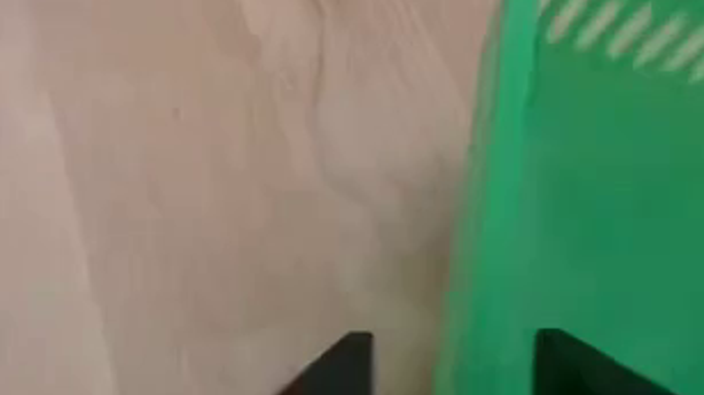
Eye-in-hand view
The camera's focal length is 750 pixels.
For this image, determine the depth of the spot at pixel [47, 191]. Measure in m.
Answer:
0.15
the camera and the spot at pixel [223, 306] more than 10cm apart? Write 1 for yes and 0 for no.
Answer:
1
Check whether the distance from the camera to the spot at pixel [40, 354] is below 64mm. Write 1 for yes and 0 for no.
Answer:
0
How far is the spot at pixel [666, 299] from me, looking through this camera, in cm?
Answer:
15
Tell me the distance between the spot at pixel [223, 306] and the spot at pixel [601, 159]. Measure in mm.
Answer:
85
